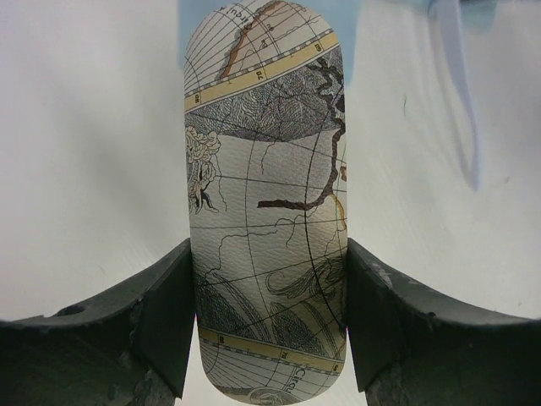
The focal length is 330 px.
In this image, the depth of the spot at pixel (x=407, y=334) is roughly 73 mm.
Looking through the camera, the spot at pixel (x=65, y=119) is about 218 mm away.
From the lens, the spot at pixel (x=267, y=275) is about 115 mm away.
Straight-line distance, the spot at pixel (x=330, y=359) to the spot at pixel (x=235, y=180): 77 mm.
Weighing the spot at pixel (x=488, y=292) against the spot at pixel (x=140, y=393) for camera distance, the nearer is the spot at pixel (x=140, y=393).
The vector from the spot at pixel (x=140, y=393) to the spot at pixel (x=407, y=334) has a length of 64 mm.
Measured from the camera, the spot at pixel (x=235, y=180) is 112 mm away.
The spot at pixel (x=488, y=292) lies at a distance from the spot at pixel (x=65, y=119) of about 350 mm.
